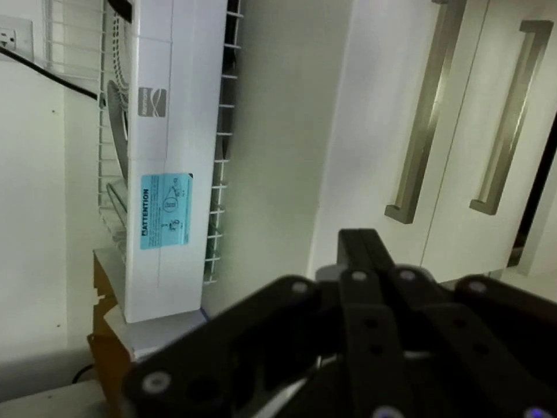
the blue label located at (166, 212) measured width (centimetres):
6.1
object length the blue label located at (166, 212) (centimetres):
9.5
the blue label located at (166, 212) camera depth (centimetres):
52.4
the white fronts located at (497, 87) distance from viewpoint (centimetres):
51.4
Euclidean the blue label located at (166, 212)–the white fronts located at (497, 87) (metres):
0.430
